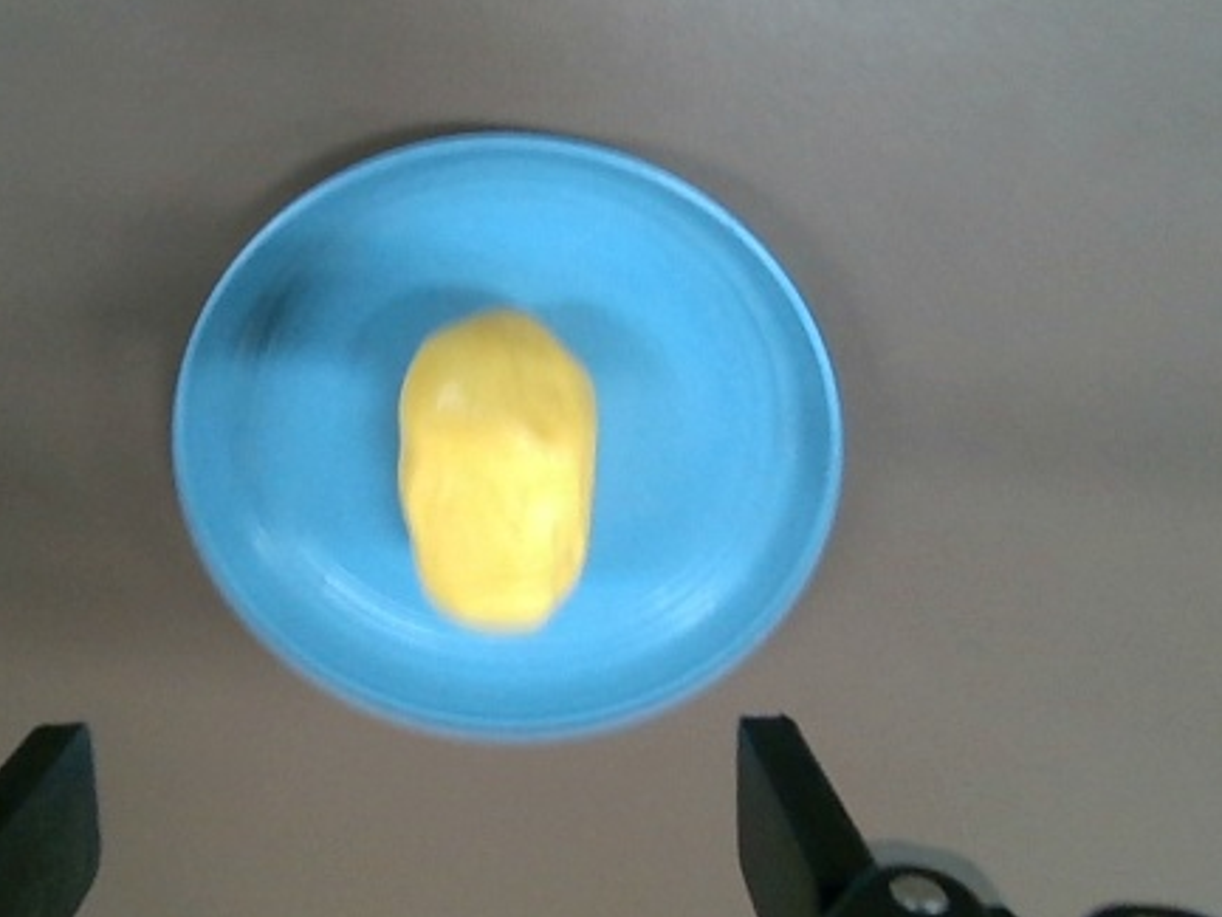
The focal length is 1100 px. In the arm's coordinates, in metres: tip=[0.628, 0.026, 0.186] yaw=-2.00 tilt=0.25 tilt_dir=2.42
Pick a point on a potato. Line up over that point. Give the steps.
Potato: at (500, 464)
Spot straight below the gripper: (477, 396)
Offset right in the picture ≈ 0.006 m
Offset up in the picture ≈ -0.017 m
Picture right, in the arm's axes = (cos(yaw), sin(yaw)) = (cos(-2.00), sin(-2.00)) = (-0.416, -0.909)
Picture up, in the arm's axes = (-sin(yaw), cos(yaw)) = (0.909, -0.416)
Move = offset right · picture right + offset up · picture up = 0.006 · (-0.416, -0.909) + (-0.017) · (0.909, -0.416) = (-0.018, 0.002) m
Target = tip + move = (0.628, 0.026) + (-0.018, 0.002) = (0.610, 0.028) m
Distance to move = √((-0.018)² + 0.002²) = 0.018 m
Lined up before moving (within 0.02 m)? 0.018 < 0.02, so yes
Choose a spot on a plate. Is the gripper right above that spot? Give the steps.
Plate: at (706, 424)
Spot straight below the gripper: (477, 396)
Offset right in the picture ≈ 0.066 m
Offset up in the picture ≈ -0.026 m
Picture right, in the arm's axes = (cos(yaw), sin(yaw)) = (cos(-2.00), sin(-2.00)) = (-0.416, -0.909)
Picture up, in the arm's axes = (-sin(yaw), cos(yaw)) = (0.909, -0.416)
Move = offset right · picture right + offset up · picture up = 0.066 · (-0.416, -0.909) + (-0.026) · (0.909, -0.416) = (-0.051, -0.049) m
Target = tip + move = (0.628, 0.026) + (-0.051, -0.049) = (0.577, -0.023) m
Distance to move = √((-0.051)² + (-0.049)²) = 0.071 m
Lined up (within 0.02 m)? 0.071 ≥ 0.02, so no
